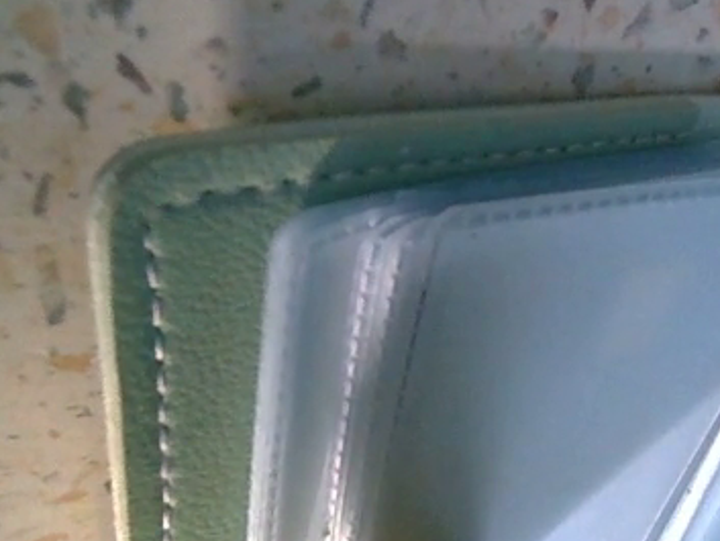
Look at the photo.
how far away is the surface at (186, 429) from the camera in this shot 2.7 in
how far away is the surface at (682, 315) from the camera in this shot 3.7 in
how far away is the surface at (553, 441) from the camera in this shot 3.7 in
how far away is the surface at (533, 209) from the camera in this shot 2.8 in
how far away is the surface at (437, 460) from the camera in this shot 3.3 in
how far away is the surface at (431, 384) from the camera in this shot 3.0 in
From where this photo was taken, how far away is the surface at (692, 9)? 2.9 in
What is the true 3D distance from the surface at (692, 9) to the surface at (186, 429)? 2.4 in
